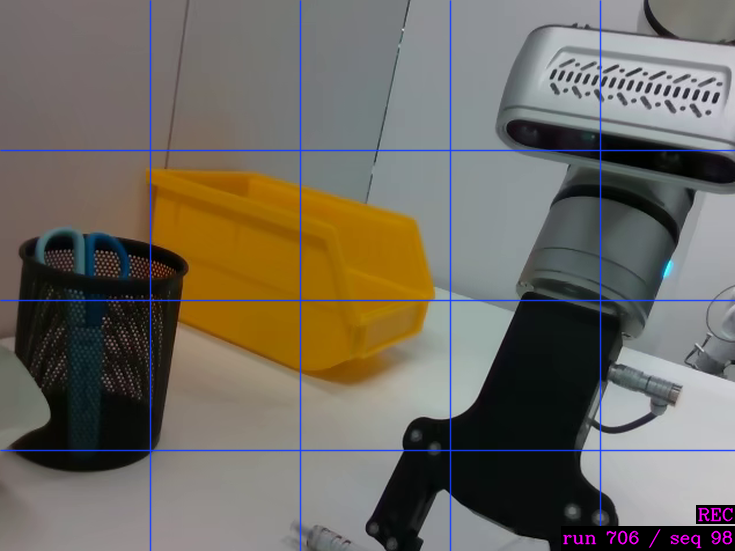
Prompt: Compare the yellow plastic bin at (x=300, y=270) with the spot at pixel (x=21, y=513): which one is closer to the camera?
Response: the spot at pixel (x=21, y=513)

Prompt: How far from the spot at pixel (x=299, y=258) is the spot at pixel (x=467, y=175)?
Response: approx. 447 mm

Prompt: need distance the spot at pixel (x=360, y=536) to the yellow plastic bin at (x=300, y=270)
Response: approx. 215 mm

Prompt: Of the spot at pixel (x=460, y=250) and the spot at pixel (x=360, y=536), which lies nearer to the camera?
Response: the spot at pixel (x=360, y=536)

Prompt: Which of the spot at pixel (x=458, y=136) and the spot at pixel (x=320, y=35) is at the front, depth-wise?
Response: the spot at pixel (x=320, y=35)

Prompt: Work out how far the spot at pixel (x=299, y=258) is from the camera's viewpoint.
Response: approx. 514 mm

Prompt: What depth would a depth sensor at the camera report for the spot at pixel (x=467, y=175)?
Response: approx. 907 mm

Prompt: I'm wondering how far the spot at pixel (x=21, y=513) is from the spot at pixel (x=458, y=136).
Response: approx. 708 mm

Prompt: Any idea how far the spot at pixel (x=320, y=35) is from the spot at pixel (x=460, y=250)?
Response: approx. 330 mm

